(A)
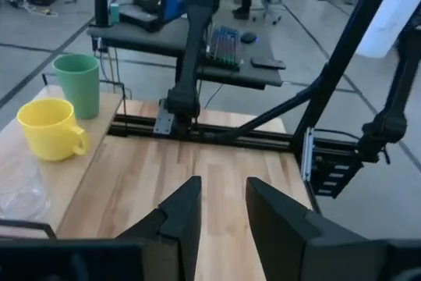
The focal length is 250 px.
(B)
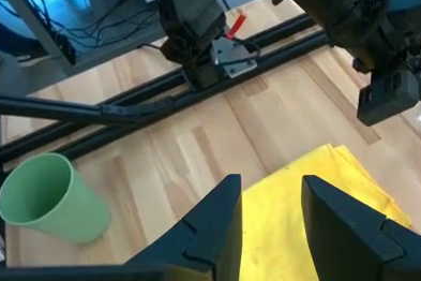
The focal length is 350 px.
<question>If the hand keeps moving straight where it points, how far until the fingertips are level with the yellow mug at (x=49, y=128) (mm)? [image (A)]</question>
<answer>around 299 mm</answer>
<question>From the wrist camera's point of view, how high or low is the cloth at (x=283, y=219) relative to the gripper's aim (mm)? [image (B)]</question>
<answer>down: 206 mm</answer>
